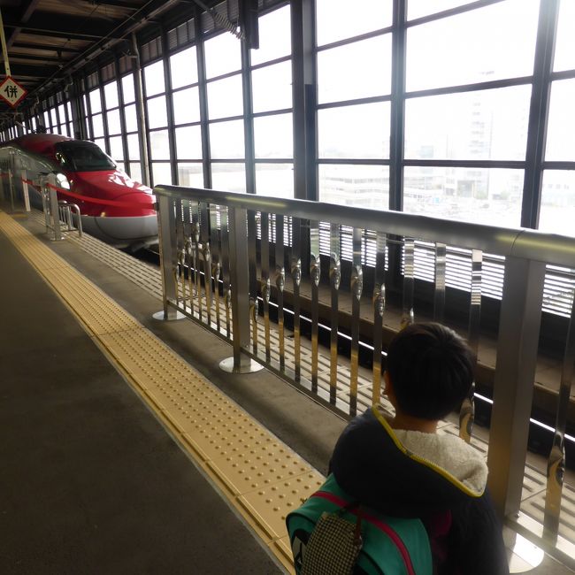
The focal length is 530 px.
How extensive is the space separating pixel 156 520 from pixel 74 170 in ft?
31.9

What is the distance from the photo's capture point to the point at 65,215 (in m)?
8.80

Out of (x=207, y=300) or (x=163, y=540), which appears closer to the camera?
(x=163, y=540)

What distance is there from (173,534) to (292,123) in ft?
23.7

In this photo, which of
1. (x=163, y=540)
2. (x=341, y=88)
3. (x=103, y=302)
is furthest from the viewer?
(x=341, y=88)

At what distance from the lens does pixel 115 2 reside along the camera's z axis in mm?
10344

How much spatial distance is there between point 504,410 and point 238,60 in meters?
9.20

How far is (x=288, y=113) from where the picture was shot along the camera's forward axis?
820cm

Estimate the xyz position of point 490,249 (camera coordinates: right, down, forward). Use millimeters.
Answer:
(477, -90, 1252)

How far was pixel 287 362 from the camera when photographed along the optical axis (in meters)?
3.14

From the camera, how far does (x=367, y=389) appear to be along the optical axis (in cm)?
289

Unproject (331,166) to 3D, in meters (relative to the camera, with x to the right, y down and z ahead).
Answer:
(0.62, -1.72, 7.60)

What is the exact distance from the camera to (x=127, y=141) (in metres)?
15.0

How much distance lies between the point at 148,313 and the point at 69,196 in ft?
23.2

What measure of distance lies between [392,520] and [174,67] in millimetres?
12180

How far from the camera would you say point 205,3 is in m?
9.67

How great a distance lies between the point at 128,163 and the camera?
595 inches

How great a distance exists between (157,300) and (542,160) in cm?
359

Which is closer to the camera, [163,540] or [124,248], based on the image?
[163,540]

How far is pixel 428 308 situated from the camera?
254 inches

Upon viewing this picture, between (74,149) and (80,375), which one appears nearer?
(80,375)

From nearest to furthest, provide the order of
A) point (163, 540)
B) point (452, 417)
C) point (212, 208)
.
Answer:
point (163, 540), point (452, 417), point (212, 208)

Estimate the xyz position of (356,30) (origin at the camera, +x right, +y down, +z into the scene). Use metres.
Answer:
(0.86, -3.22, 6.68)
